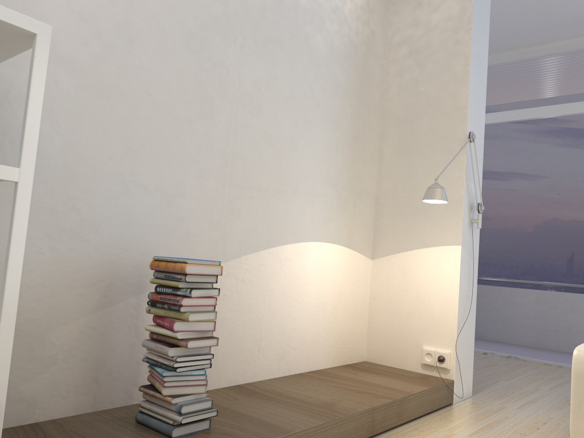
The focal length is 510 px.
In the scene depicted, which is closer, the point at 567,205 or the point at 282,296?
the point at 282,296

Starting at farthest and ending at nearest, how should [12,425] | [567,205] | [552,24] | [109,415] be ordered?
[567,205], [552,24], [109,415], [12,425]

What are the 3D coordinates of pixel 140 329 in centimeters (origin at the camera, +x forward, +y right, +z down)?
(238, -71, 52)

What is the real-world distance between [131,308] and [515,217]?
921cm

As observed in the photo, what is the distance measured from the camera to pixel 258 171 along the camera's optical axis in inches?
117

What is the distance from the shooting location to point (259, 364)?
118 inches

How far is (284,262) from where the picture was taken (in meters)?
3.17

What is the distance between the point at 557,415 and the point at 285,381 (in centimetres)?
188

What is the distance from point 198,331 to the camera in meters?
2.08

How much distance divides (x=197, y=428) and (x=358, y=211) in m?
2.18

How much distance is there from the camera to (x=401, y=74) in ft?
13.1

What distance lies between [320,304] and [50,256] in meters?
1.89

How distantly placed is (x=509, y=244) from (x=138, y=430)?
931 centimetres

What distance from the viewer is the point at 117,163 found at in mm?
2279

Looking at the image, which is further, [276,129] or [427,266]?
[427,266]

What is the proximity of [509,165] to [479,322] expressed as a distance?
4307 millimetres

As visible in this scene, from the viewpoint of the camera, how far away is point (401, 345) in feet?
12.3

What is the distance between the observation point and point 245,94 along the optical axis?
9.52ft

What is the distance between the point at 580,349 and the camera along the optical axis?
256 cm

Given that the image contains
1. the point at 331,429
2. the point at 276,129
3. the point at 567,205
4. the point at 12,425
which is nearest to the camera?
the point at 12,425

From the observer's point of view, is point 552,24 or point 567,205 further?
point 567,205

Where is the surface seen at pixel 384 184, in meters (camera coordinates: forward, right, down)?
(3.99, 0.73, -0.27)

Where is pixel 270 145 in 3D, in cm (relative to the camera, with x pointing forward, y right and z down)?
(306, -13, -44)
